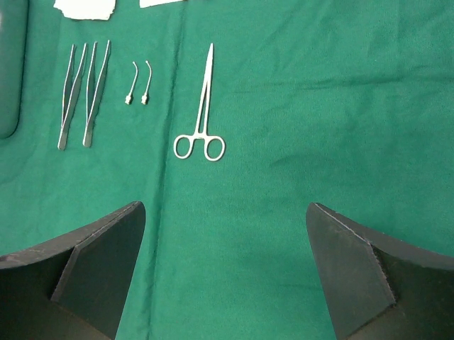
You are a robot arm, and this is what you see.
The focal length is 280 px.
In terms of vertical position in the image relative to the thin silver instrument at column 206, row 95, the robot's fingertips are further down.
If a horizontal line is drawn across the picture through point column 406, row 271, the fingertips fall above it.
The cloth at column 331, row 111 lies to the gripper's right.
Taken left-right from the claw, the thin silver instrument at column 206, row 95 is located 1.8 cm left.
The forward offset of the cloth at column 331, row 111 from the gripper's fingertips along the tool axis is 12.2 cm.
